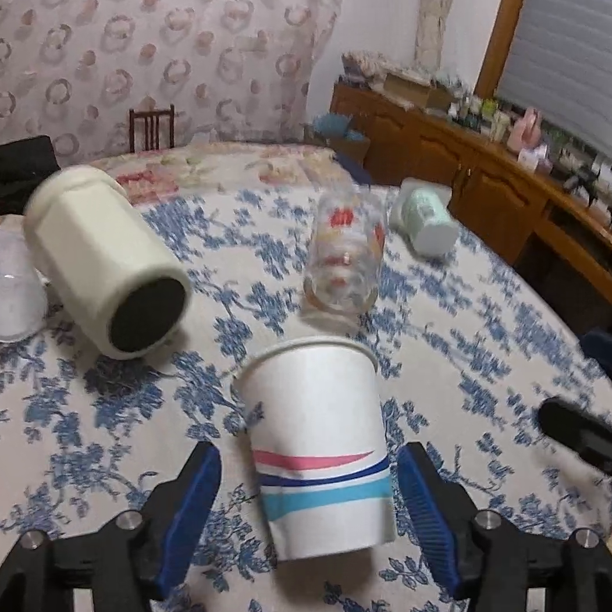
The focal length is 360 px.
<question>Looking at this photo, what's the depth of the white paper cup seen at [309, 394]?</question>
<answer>0.135 m</answer>
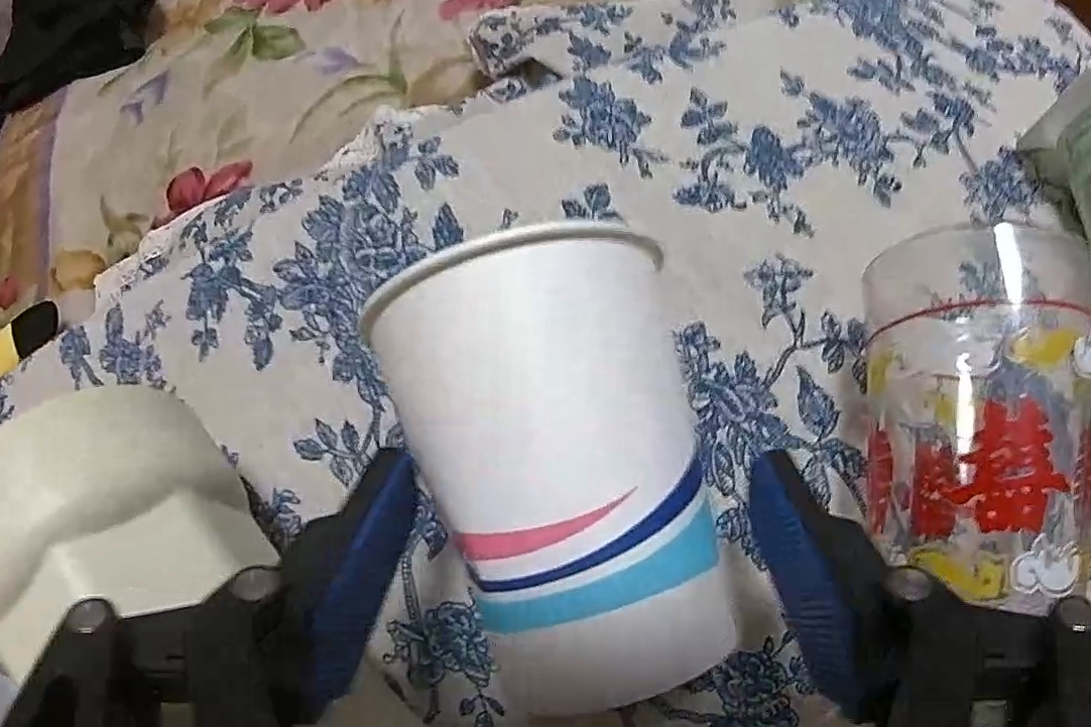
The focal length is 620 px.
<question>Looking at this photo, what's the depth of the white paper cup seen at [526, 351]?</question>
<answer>0.103 m</answer>
